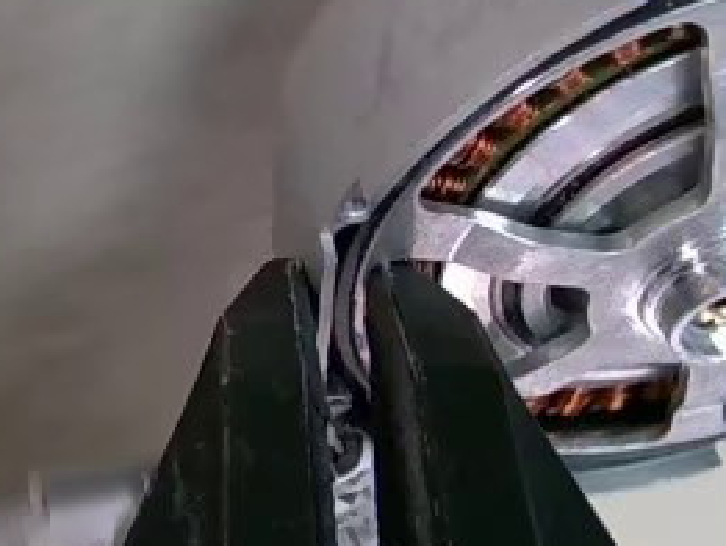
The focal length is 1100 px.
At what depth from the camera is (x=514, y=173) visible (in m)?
0.097

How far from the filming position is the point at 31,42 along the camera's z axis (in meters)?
0.132

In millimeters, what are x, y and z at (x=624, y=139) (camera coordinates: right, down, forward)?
(23, -12, 99)

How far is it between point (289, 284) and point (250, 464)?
0.021m

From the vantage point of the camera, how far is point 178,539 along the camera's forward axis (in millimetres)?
70

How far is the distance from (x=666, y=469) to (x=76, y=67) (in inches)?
3.44

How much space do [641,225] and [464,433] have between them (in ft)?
0.121

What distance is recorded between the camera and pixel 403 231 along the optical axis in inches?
3.78

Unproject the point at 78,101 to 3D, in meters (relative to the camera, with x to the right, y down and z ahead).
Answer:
(-0.037, -0.022, 0.140)

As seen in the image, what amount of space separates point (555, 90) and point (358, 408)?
0.037 meters

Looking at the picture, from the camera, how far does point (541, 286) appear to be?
0.368 ft

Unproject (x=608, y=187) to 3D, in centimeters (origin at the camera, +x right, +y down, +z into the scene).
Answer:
(2.2, -0.8, 10.2)

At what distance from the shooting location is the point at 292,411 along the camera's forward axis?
0.078 m

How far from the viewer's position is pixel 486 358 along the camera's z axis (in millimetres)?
84

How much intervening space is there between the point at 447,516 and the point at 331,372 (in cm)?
3.5

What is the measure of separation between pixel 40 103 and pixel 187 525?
81mm

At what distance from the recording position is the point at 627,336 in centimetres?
11.7

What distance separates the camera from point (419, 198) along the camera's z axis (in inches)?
3.70
